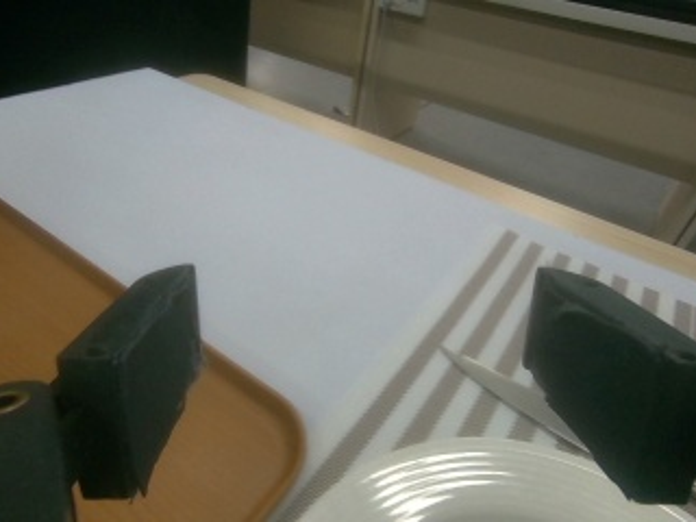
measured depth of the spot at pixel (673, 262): 45.8 cm
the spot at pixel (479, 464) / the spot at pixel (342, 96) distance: 191.6 cm
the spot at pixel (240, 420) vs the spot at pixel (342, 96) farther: the spot at pixel (342, 96)
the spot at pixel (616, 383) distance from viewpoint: 7.4 cm
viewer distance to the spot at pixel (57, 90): 54.3 cm
